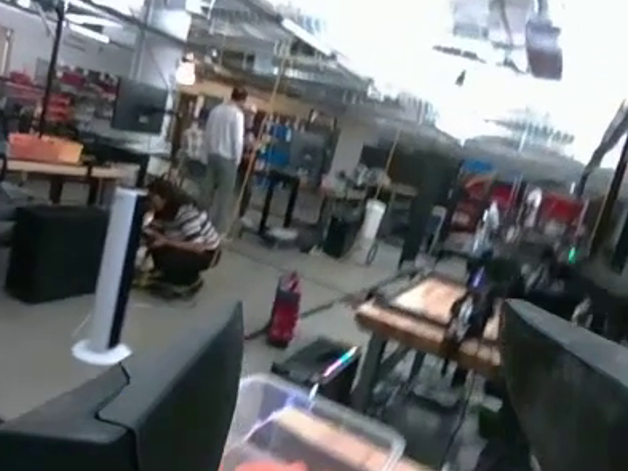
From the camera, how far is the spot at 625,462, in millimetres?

67

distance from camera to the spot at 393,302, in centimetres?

207.6

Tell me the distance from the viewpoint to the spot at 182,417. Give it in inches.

2.8

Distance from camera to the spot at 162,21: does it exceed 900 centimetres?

No.

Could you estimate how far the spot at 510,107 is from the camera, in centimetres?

515.8

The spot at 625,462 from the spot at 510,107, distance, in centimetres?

560.8

